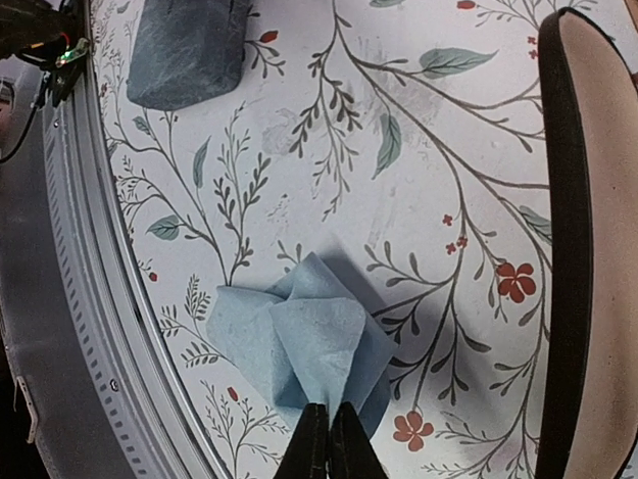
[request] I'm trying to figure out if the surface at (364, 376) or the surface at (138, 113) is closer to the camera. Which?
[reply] the surface at (364, 376)
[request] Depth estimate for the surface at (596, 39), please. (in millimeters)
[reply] 89 millimetres
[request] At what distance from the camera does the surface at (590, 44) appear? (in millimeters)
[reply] 89 millimetres
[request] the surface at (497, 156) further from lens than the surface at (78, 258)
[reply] no
